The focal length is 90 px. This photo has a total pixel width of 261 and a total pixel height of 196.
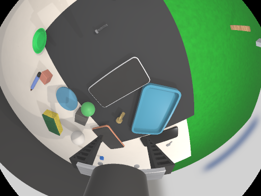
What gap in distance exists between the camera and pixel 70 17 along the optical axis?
0.442ft

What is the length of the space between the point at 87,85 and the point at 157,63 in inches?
7.52

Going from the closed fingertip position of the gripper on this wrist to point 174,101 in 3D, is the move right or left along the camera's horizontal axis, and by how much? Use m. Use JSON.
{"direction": "right", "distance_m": 0.145}

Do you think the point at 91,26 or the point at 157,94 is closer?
the point at 91,26

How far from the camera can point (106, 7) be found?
13.4 centimetres

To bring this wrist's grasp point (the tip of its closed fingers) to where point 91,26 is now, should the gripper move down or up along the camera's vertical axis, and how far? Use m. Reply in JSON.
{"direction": "up", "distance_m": 0.235}

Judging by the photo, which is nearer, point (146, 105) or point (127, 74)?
point (127, 74)

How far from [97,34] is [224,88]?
1.69m

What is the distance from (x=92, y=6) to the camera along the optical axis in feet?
0.42

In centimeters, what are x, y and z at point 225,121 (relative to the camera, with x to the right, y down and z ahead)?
(230.5, 57.5, 133.0)

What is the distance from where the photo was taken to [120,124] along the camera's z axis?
0.31m

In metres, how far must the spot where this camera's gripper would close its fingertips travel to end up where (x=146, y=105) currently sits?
0.14

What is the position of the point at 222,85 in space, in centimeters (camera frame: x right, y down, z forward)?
(138.7, -18.0, 87.9)

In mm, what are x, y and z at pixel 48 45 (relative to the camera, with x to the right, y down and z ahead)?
(-242, -154, 163)

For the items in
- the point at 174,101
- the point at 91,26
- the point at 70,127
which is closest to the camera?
the point at 91,26

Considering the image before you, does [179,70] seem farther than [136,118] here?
No

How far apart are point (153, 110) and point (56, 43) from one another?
13.73 inches

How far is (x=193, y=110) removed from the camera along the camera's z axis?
286mm

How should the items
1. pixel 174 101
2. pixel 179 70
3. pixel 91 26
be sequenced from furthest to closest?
pixel 174 101, pixel 179 70, pixel 91 26

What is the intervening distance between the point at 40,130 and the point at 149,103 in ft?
2.19

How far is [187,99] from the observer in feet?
0.85

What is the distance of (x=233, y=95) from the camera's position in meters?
0.96

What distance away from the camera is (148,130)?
1.056ft

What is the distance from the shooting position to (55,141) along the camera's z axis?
40.9 cm

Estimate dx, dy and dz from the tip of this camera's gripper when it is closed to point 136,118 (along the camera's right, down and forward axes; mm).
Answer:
(29, -6, 126)

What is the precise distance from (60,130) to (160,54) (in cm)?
46.9

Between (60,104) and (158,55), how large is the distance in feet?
1.13
